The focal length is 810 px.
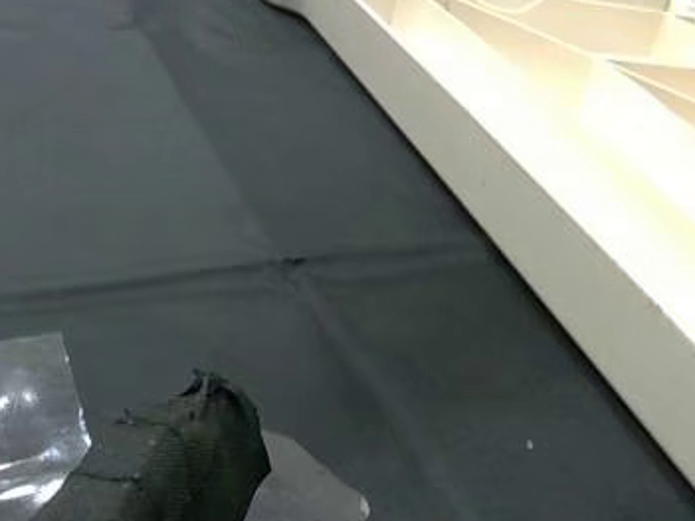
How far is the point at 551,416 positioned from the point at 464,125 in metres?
0.12

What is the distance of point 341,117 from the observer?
0.36 m

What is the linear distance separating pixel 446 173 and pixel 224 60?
0.433 ft

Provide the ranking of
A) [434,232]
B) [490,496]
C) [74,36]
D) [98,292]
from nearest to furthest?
[490,496]
[98,292]
[434,232]
[74,36]

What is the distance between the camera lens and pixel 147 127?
0.32m

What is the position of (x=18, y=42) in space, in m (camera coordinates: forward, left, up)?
(0.358, 0.132, 0.088)

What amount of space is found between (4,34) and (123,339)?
0.21 metres

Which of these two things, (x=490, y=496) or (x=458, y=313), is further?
(x=458, y=313)

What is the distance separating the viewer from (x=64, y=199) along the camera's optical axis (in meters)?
0.26

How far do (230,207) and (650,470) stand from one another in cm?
15.8

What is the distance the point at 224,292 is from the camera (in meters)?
0.24

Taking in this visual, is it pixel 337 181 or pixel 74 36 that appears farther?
pixel 74 36

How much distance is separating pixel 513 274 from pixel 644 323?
0.232ft

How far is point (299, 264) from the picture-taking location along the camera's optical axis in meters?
0.26

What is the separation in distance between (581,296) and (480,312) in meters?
0.03

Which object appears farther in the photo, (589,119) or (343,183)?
(589,119)

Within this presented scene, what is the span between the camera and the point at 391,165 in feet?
1.08

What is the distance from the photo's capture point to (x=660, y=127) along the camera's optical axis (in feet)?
1.11

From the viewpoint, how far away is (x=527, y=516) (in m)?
0.18

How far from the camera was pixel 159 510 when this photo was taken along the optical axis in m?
0.07

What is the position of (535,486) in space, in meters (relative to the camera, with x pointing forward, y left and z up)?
(0.191, -0.046, -0.056)

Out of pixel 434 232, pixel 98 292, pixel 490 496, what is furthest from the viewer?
pixel 434 232

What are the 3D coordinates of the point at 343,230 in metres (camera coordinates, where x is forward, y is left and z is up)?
(0.278, 0.001, 0.010)
